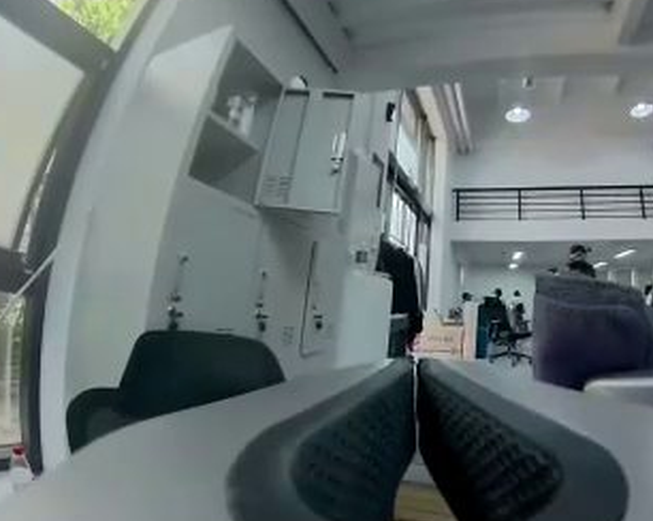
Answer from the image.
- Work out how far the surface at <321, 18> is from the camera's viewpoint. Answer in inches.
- ~70.1 inches
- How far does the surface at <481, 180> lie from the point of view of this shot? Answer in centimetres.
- ~528.8 centimetres
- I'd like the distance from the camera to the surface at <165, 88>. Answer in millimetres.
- ~897 millimetres
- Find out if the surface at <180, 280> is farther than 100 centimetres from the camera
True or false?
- false
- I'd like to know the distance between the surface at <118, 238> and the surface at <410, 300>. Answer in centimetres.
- ~285.6 centimetres
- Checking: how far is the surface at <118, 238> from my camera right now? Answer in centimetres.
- ~84.4 centimetres
